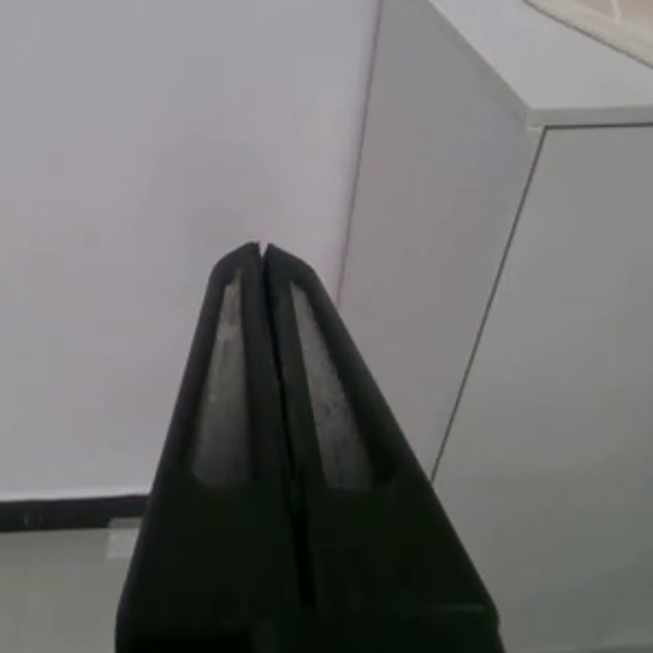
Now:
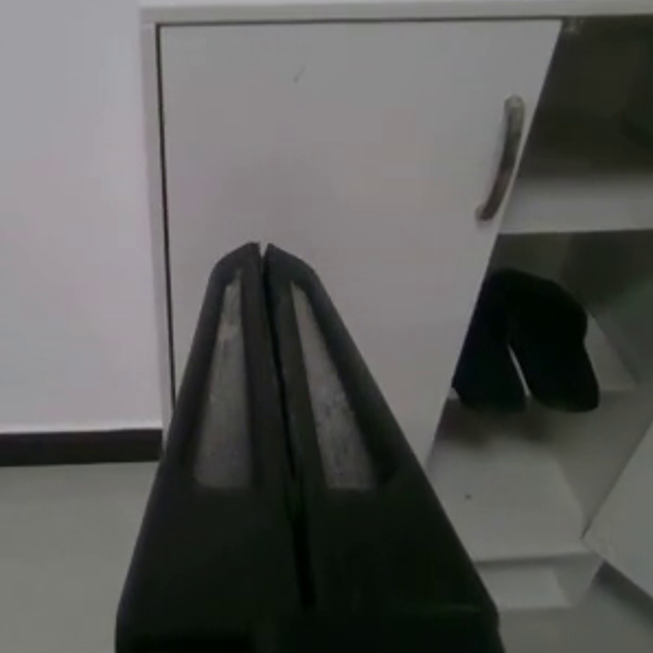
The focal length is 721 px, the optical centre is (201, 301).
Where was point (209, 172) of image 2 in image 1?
[551, 282]
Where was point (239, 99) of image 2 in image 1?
[613, 206]
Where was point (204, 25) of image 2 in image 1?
[604, 128]
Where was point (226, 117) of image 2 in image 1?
[592, 225]
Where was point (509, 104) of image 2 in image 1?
out of view
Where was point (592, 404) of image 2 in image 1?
out of view
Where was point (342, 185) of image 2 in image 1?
out of view
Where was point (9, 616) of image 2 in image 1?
out of view
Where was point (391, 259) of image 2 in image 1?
out of view
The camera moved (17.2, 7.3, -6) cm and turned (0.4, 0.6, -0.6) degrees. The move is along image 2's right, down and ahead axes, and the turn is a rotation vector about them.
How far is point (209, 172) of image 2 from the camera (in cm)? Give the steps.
Same point in image 1: (551, 282)
Lens distortion: small
Corrected for the turn = (551, 282) rotated by (-0.4, -0.6, 0.6) degrees = (542, 291)
Disparity in x = 542 − 209 = 333 px
Pixels from centre = 542 − 201 = 341 px
Depth = (focal length × move right − pixels from centre × move ahead) / disparity = (721 × 17.2 − 341 × (-6)) / 333 = (12401.2 − (-2046)) / 333 = 14447.2 / 333 = 43.4 cm
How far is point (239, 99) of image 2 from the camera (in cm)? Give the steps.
Same point in image 1: (613, 206)
Lens distortion: small
Corrected for the turn = (613, 206) rotated by (-0.4, -0.6, 0.6) degrees = (604, 216)
Disparity in x = 604 − 239 = 365 px
Pixels from centre = 604 − 201 = 403 px
Depth = (focal length × move right − pixels from centre × move ahead) / disparity = (721 × 17.2 − 403 × (-6)) / 365 = (12401.2 − (-2418)) / 365 = 14819.2 / 365 = 40.6 cm
